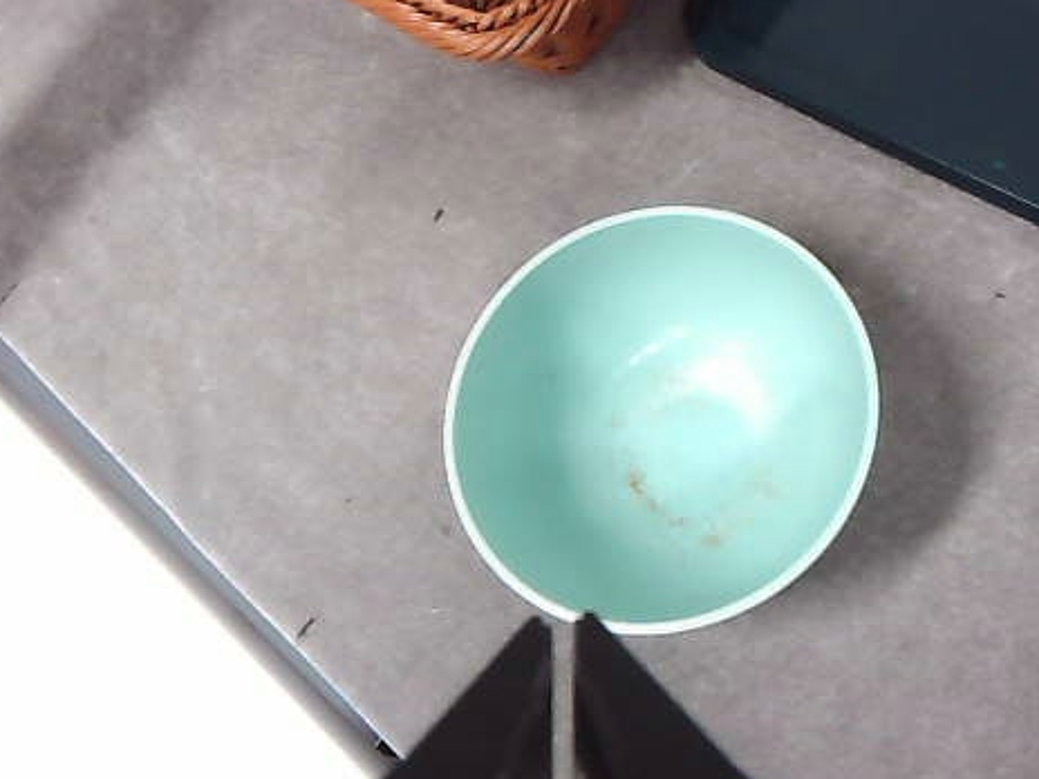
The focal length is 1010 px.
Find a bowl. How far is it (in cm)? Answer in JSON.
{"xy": [661, 408], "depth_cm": 32.8}
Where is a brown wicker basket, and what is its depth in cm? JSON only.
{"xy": [536, 1], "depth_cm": 31.4}
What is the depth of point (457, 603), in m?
0.335
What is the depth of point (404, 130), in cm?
39.9
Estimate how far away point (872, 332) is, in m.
0.314
